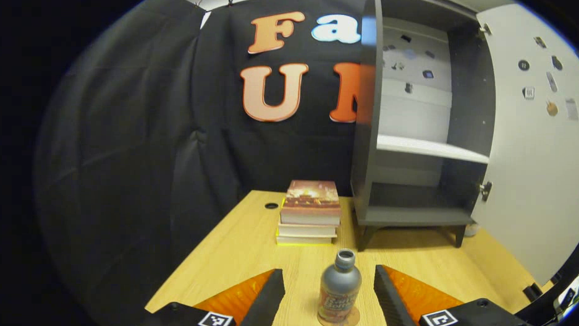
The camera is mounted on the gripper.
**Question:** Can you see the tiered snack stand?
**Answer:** No.

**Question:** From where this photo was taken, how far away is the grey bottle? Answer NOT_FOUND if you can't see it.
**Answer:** 21.7 cm.

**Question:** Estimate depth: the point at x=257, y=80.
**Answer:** 87.8 cm.

